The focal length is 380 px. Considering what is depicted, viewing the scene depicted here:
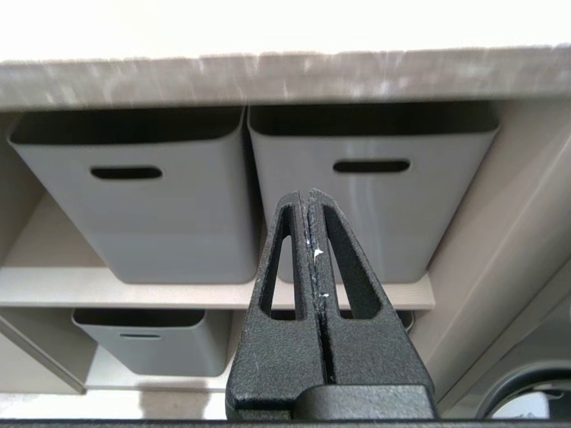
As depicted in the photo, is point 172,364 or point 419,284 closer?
point 419,284

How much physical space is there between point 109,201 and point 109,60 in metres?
0.236

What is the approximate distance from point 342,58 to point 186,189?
24.4 cm

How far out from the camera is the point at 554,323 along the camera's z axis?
30.7 centimetres

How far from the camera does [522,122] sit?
346 mm

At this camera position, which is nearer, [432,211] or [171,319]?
[432,211]

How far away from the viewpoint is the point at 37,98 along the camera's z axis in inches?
10.47

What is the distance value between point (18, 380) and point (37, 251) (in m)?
0.383

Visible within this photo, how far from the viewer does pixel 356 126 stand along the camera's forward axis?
0.435 meters

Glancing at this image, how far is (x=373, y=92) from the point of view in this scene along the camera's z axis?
0.259 meters

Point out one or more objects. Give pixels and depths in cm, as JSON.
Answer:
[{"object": "grey tubs", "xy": [142, 197], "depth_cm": 43.6}]

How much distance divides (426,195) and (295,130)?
0.161 metres

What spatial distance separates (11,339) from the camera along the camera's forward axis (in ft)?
2.139

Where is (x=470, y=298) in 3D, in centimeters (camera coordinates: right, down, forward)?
(22.4, 10.3, 46.7)

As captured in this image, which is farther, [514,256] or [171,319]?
[171,319]

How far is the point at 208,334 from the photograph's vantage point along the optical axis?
722mm

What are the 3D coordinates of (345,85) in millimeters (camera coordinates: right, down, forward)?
(40, -85, 255)

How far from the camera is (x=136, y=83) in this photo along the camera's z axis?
25.6cm
